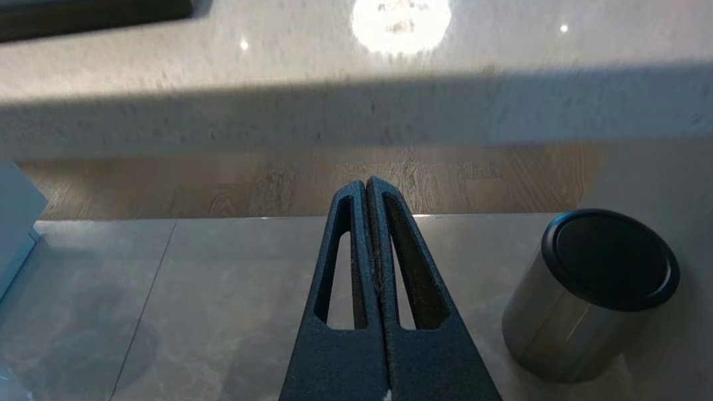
The distance from the camera to the spot at column 594, row 162 is 118.5 cm.
The distance from the camera to the spot at column 651, row 93 is 16.5 cm.
The distance from the camera to the spot at column 410, row 172 is 120.0 cm.
The distance from the camera to the spot at column 19, row 35 is 20.5 cm.
The distance from the camera to the spot at column 517, row 363 is 85.1 cm.
The distance from the camera to the spot at column 256, row 127 is 18.2 cm.
